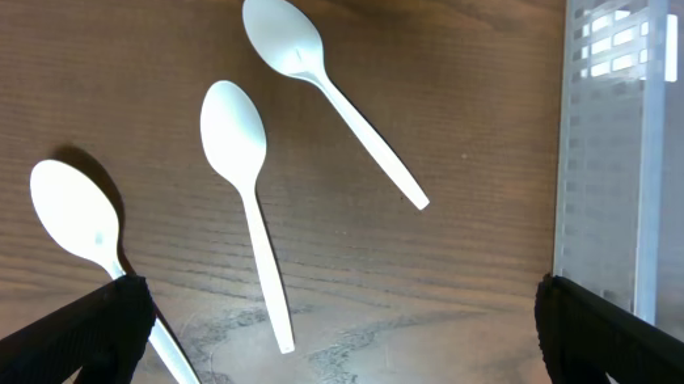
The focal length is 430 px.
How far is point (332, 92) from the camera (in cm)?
26.2
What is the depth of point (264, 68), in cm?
26.0
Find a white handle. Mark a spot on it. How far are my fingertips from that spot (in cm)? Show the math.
Where the fingertips would meet: pixel (334, 299), depth ~ 9.5 cm
White handle: pixel (264, 254), depth ~ 25.8 cm
Ahead = object depth - fingertip depth = 25.8 - 9.5 = 16.3 cm
Right of the fingertips ~ -4.4 cm
Down from the fingertips ~ 3.1 cm
Total distance = sqrt(ahead**2 + right**2 + down**2) = sqrt(16.3**2 + (-4.4)**2 + 3.1**2) = 17.2 cm
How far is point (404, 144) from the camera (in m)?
0.267
